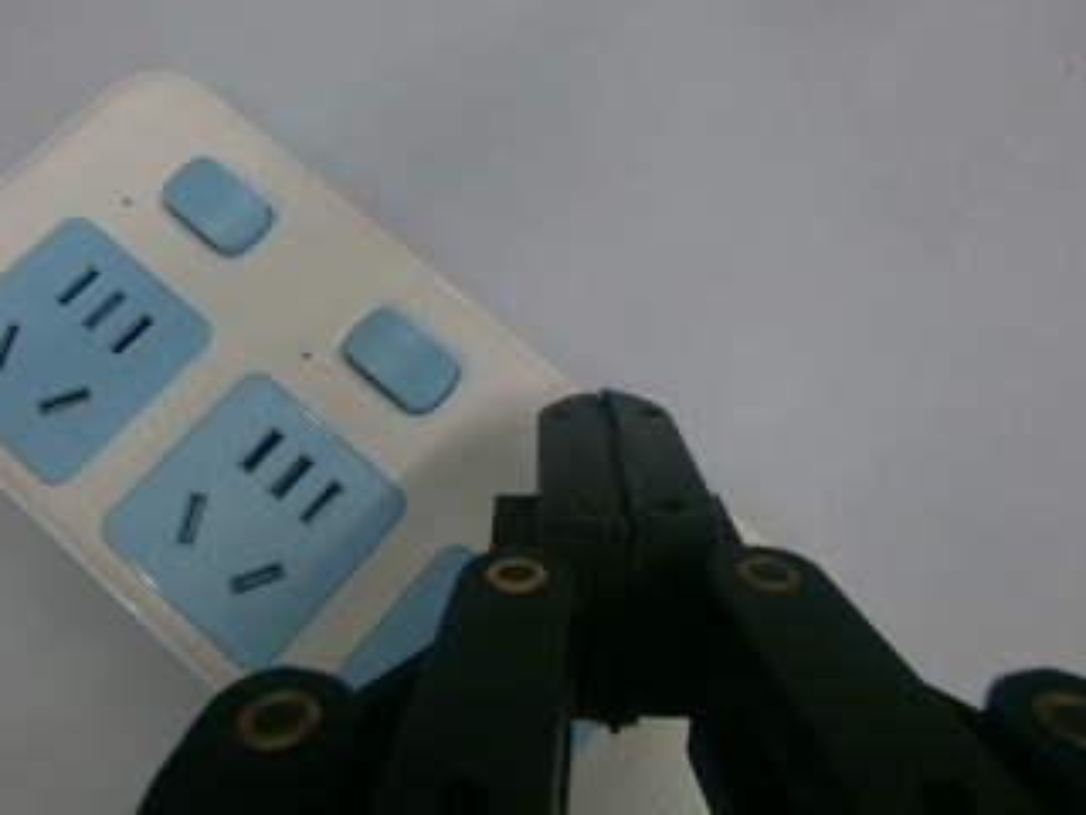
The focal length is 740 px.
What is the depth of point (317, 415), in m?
0.12
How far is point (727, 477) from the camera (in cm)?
14.9
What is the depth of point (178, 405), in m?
0.12
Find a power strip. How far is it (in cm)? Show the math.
Location: (154, 388)
Edge pixels: (75, 556), (356, 210)
Size in pixels = sqrt((356 - 75)^2 + (556 - 210)^2) = 446 px
Actual size: about 7.0 cm
Depth = focal length * actual size / size in pixels = 740 * 7.0 / 446 = 11.6 cm
